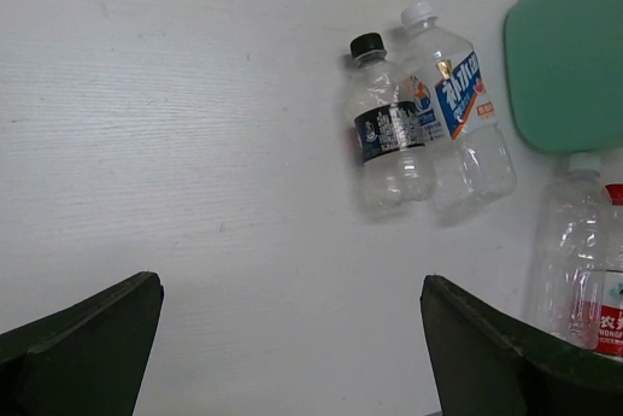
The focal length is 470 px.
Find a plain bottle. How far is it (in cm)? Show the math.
Location: (572, 232)
Edges: (535, 245), (606, 253)
Apparent size = √((606 - 535)² + (253 - 245)²) = 71 px
Actual size ≈ 8.5 cm
Depth = focal length · actual size / apparent size = 470 · 8.5 / 71 = 56.3 cm
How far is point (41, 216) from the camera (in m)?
0.345
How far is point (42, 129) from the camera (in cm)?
34.7
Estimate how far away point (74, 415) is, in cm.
9.7
